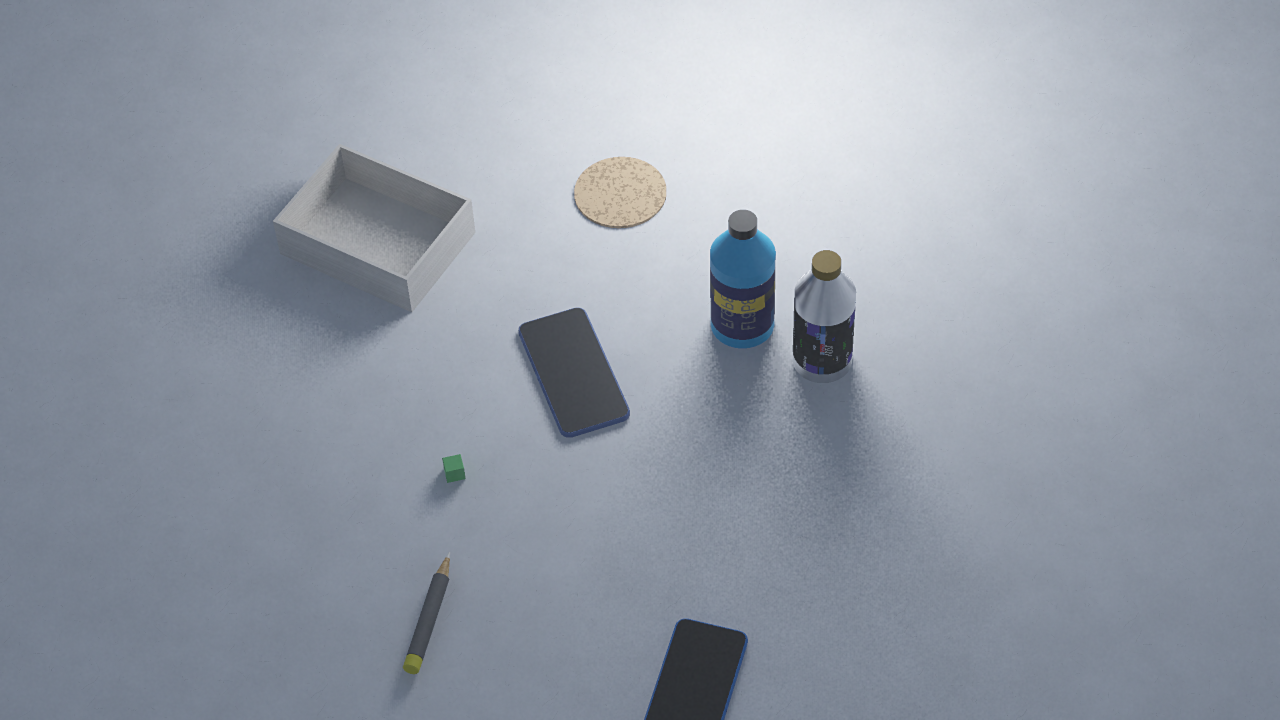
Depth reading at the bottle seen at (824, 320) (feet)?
about 8.3 feet
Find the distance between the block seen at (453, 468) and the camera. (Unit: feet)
about 8.4 feet
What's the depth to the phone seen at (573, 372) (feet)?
about 8.6 feet
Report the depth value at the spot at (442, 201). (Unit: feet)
about 9.0 feet
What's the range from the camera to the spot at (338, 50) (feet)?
about 9.7 feet
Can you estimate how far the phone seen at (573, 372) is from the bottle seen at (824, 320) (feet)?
about 0.9 feet
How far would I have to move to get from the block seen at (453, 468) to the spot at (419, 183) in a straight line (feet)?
about 1.2 feet
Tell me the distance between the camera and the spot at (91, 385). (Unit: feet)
about 8.7 feet
